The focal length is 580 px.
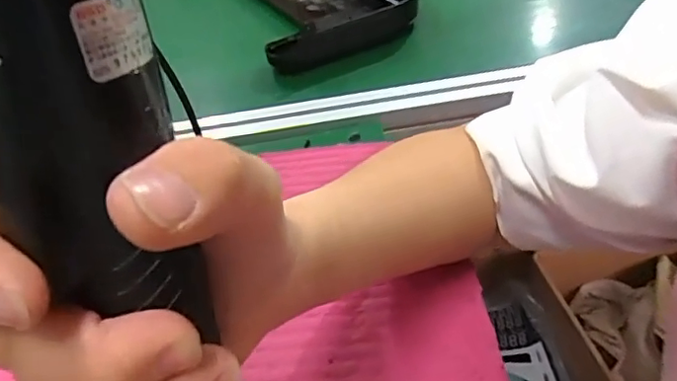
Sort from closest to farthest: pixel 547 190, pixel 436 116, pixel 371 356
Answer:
pixel 547 190, pixel 371 356, pixel 436 116

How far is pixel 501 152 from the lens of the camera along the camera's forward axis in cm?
32.5

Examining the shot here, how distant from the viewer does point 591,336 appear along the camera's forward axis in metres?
1.07

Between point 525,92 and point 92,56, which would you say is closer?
point 92,56

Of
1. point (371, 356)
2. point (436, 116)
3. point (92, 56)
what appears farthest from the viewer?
point (436, 116)

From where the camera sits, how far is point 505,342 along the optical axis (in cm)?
105.1

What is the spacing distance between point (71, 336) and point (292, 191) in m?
0.32

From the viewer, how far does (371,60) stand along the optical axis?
1.986 ft

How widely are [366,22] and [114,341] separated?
518mm

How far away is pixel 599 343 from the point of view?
1053 mm

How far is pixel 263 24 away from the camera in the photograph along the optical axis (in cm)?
71.8

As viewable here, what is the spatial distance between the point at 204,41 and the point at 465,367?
0.60m

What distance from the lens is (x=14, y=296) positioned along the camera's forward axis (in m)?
0.11

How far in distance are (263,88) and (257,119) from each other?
51 mm

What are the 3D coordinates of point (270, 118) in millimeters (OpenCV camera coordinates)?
(-64, -68, 532)

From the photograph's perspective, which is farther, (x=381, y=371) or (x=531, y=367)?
(x=531, y=367)

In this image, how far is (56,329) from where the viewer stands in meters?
0.13

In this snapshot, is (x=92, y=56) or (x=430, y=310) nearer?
(x=92, y=56)

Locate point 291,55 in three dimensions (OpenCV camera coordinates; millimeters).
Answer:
(-50, -140, 582)

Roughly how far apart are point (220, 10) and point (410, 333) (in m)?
0.58

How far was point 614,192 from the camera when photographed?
26.3 cm

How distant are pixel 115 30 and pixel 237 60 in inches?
25.08

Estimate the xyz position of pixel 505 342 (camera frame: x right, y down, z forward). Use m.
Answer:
(0.289, 0.262, 1.051)
